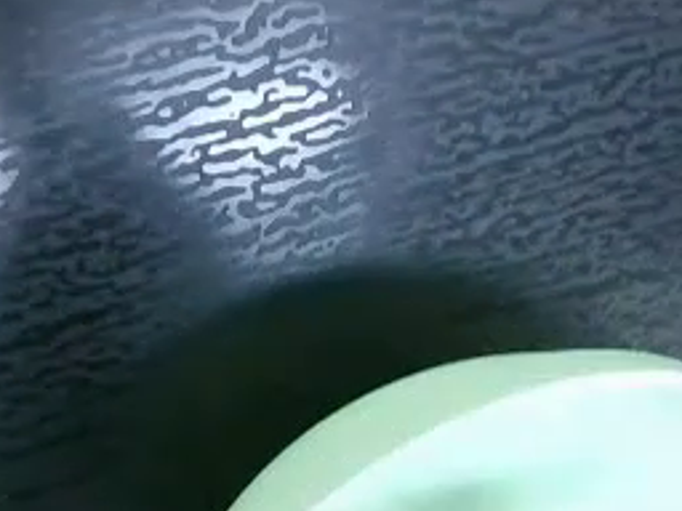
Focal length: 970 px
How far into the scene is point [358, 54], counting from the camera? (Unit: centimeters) 14.9
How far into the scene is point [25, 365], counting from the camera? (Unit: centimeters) 14.3
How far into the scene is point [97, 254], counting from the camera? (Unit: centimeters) 14.2
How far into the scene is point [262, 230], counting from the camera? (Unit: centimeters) 15.0
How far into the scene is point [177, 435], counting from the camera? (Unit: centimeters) 15.3
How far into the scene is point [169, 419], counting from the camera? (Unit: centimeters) 15.2
